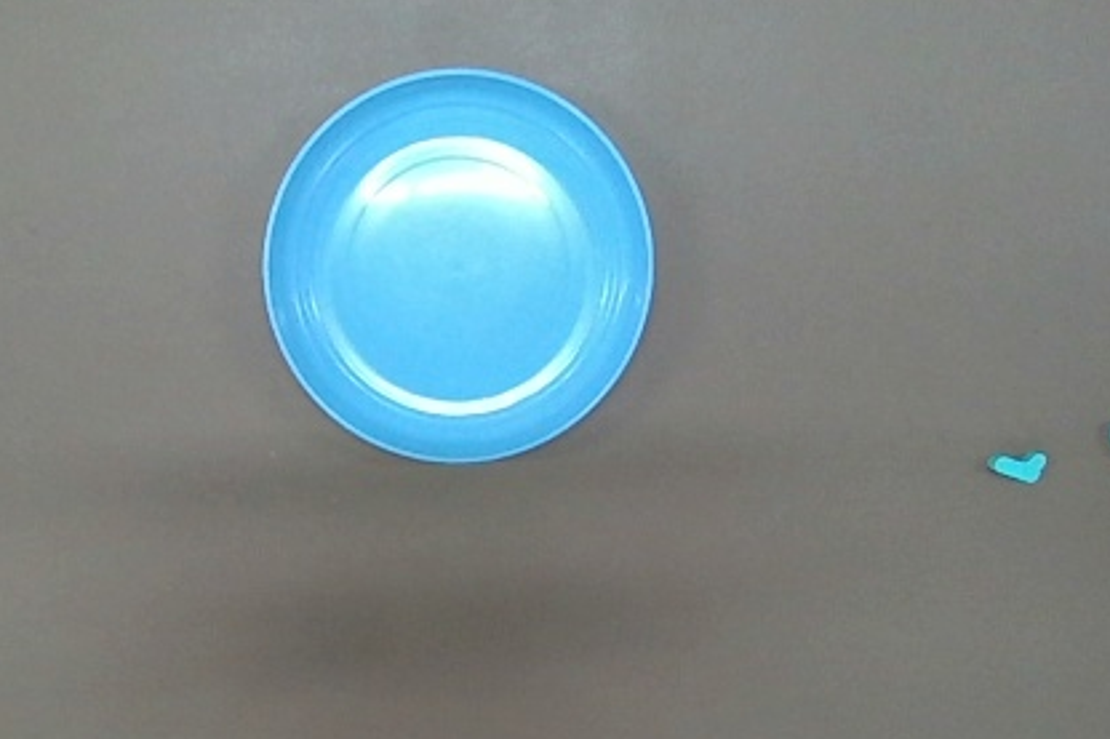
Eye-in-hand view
Q1. Estimate the blue plate at [460, 236]'s real width, not how big it looks in the image. (Unit: cm) Number only.
A1. 20

Q2. Can you tell how far the blue plate at [460, 236] is from the camera (cm)? Number only.
A2. 54

